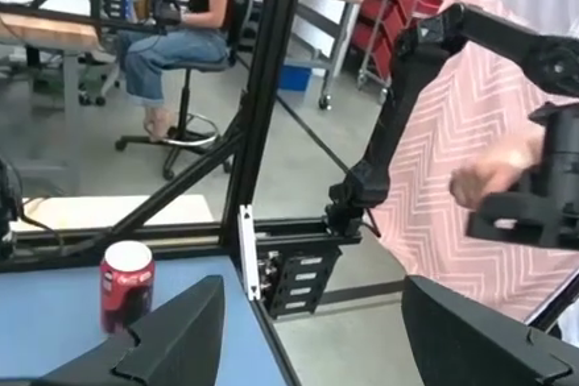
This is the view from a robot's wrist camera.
[INFO] the red Coca-Cola can distance from fingertips: 45 centimeters
